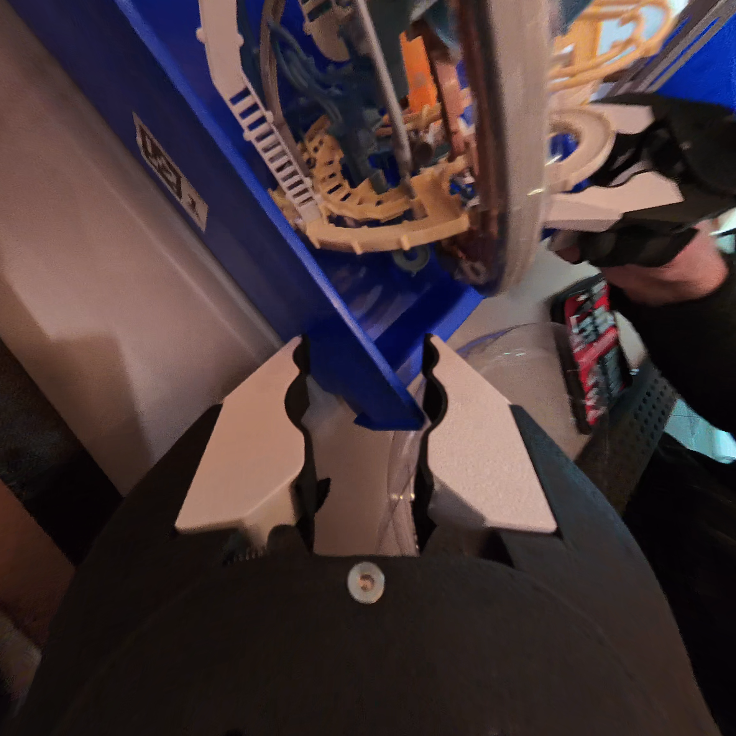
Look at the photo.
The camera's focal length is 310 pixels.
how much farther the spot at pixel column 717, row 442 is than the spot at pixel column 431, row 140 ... 60 cm
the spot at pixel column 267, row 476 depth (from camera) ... 7 cm
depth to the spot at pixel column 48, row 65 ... 14 cm
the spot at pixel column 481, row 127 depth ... 9 cm
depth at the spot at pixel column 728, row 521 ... 41 cm
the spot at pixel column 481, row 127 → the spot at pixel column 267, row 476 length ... 11 cm
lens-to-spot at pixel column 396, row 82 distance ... 12 cm
